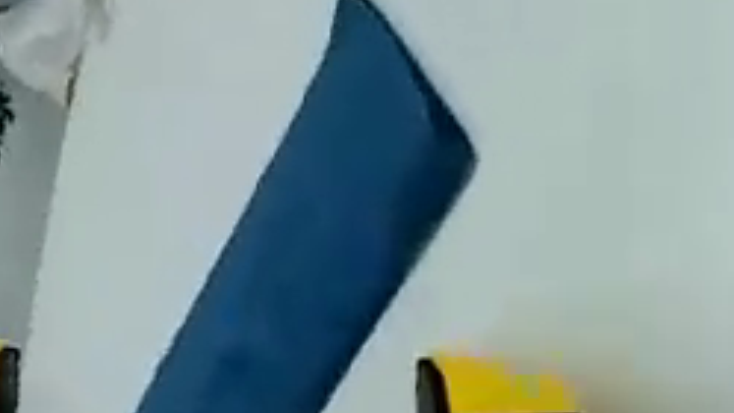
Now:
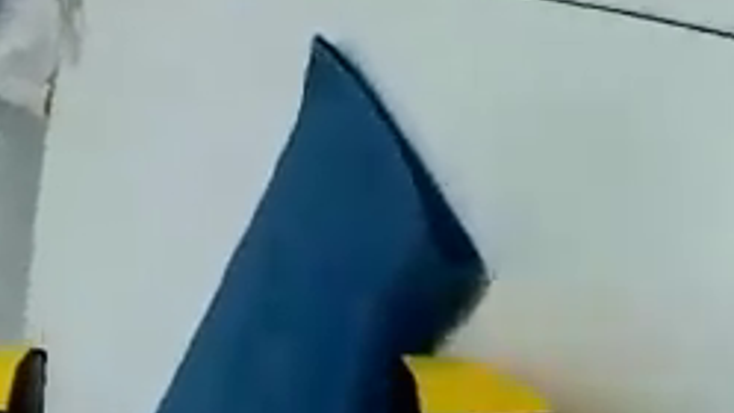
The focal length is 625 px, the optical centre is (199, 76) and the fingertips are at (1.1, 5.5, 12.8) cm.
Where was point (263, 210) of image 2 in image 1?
[287, 142]
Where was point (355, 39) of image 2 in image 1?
out of view
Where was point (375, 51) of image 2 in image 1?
out of view
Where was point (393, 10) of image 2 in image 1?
out of view
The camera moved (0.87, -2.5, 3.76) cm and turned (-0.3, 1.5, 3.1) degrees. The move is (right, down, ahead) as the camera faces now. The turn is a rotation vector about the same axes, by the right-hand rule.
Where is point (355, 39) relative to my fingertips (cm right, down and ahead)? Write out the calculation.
Same point in image 1: out of view, so can't triangulate
Estimated depth ≈ 16.8 cm
Right of the camera = (x - centre x) · depth / focal length = (355 - 199) · 16.8 / 625 = 4.2 cm
Down from the camera = (y - centre y) · depth / focal length = (39 - 76) · 16.8 / 625 = -1.0 cm
Offset = (right, down, depth) - fingertips = (4.2, -1.0, 16.8) - (1.1, 5.5, 12.8) = (3.1, -6.5, 4.0) cm
Between the fingers? no
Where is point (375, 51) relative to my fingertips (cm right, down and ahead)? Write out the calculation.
Same point in image 1: out of view, so can't triangulate
Estimated depth ≈ 15.7 cm
Right of the camera = (x - centre x) · depth / focal length = (375 - 199) · 15.7 / 625 = 4.4 cm
Down from the camera = (y - centre y) · depth / focal length = (51 - 76) · 15.7 / 625 = -0.6 cm
Offset = (right, down, depth) - fingertips = (4.4, -0.6, 15.7) - (1.1, 5.5, 12.8) = (3.3, -6.1, 2.9) cm
Between the fingers? no
